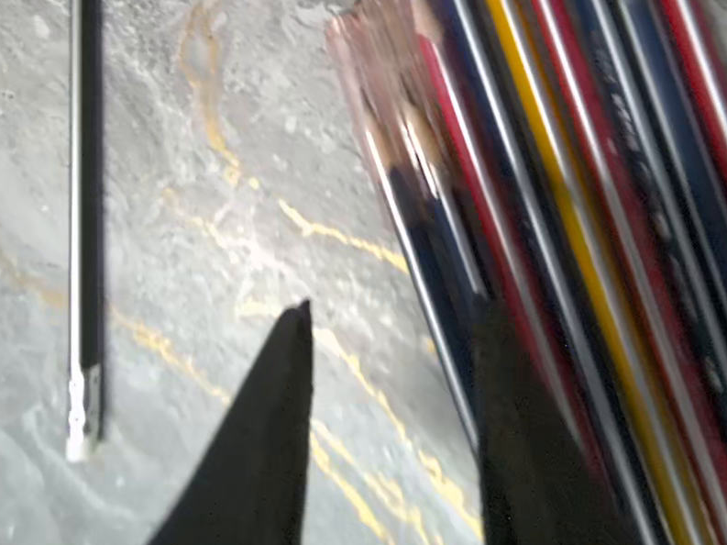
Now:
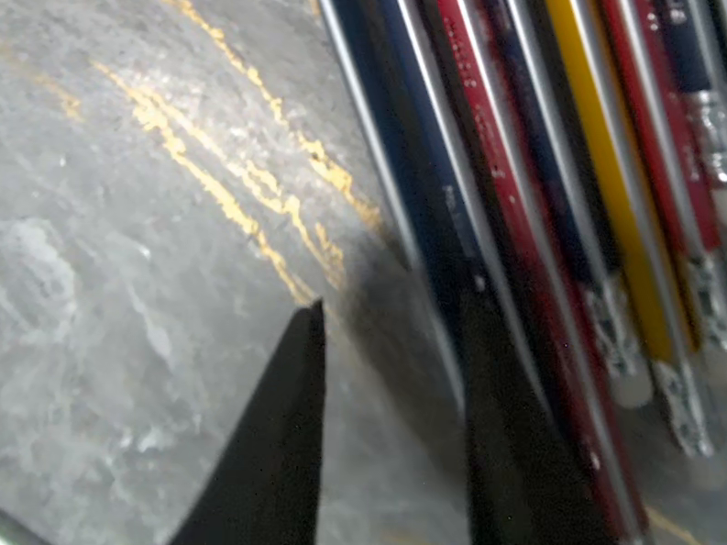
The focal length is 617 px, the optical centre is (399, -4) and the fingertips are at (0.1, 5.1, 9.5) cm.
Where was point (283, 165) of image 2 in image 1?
[407, 479]
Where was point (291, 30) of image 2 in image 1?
[411, 363]
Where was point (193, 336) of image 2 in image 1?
out of view
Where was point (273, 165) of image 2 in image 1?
[399, 478]
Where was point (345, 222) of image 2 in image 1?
[458, 532]
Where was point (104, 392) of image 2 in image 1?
out of view
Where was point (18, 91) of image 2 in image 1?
[199, 401]
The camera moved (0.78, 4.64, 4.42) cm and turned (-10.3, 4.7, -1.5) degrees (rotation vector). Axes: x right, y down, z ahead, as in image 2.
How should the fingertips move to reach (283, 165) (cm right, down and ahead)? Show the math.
Match in image 1: (407, 479)
Lens distortion: small, but non-square pixels can throw off triangulation
Depth by eye ≈ 10.9 cm
Right of the camera ≈ -2.0 cm
Down from the camera ≈ 2.8 cm
Offset = (right, down, depth) - fingertips = (-2.0, 2.8, 10.9) - (0.1, 5.1, 9.5) = (-2.1, -2.3, 1.4) cm
Between the fingers? no
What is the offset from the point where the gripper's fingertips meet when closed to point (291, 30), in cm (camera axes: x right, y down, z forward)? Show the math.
Match in image 1: (411, 363)
Lens distortion: small, but non-square pixels can throw off triangulation
Depth by eye ≈ 10.8 cm
Right of the camera = (x - centre x) * depth / focal length = (291 - 399) * 10.8 / 617 = -1.9 cm
Down from the camera = (y - centre y) * depth / focal length = (30 - (-4)) * 10.8 / 617 = 0.6 cm
Offset = (right, down, depth) - fingertips = (-1.9, 0.6, 10.8) - (0.1, 5.1, 9.5) = (-2.0, -4.5, 1.3) cm
Between the fingers? no
